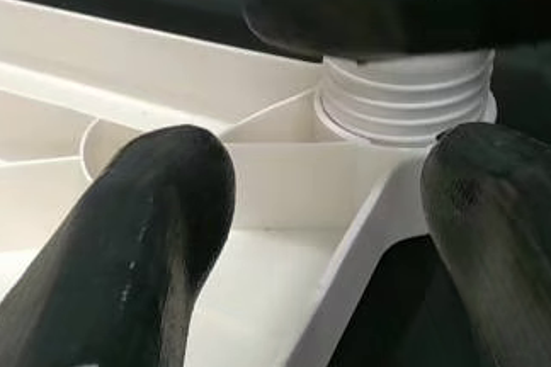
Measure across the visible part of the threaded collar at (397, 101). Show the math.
Real size: about 5.2 cm
Edges: (315, 104), (492, 98)
Size in the image = sqrt((492 - 315)^2 + (104 - 98)^2) = 177 px
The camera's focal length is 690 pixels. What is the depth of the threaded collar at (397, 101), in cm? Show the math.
Distance from the camera = focal length * real size / size in the image = 690 * 5.2 / 177 = 20.3 cm
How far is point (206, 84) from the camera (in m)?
0.24
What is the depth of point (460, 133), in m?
0.10
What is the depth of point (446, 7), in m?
0.14
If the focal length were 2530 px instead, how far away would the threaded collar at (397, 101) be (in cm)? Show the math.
Distance from the camera = focal length * real size / size in the image = 2530 * 5.2 / 177 = 74.3 cm
